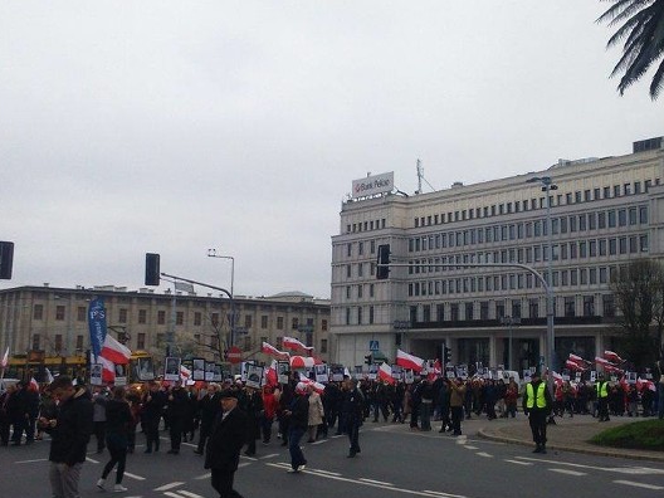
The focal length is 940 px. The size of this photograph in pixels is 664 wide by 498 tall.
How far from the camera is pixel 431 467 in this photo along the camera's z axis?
65.6 ft

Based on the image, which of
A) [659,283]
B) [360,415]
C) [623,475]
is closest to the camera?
[623,475]

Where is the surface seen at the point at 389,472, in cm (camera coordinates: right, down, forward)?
(116, 451, 1901)

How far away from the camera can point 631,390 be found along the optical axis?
4613cm

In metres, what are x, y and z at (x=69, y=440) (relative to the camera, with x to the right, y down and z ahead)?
(-3.07, 2.25, 11.27)

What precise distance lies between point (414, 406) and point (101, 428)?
46.1 feet

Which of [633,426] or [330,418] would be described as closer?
[633,426]

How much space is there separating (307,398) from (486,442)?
28.0ft

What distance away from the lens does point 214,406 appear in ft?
71.4

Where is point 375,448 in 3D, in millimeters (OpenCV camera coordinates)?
(1170, 5349, 25263)

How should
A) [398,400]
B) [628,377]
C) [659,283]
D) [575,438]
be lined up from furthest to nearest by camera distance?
1. [659,283]
2. [628,377]
3. [398,400]
4. [575,438]

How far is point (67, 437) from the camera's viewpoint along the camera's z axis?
37.1 feet

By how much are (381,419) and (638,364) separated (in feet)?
111

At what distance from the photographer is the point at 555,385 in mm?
42918

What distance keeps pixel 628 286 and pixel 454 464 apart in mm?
53864

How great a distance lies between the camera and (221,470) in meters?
12.7

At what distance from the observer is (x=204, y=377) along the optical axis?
1277 inches

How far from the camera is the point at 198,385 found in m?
27.2

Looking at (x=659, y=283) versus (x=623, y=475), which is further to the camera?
(x=659, y=283)

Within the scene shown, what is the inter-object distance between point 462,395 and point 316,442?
239 inches

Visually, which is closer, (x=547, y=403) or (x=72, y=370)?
(x=547, y=403)

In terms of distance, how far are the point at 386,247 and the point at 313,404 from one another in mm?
8511

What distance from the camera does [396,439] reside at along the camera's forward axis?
28852 millimetres
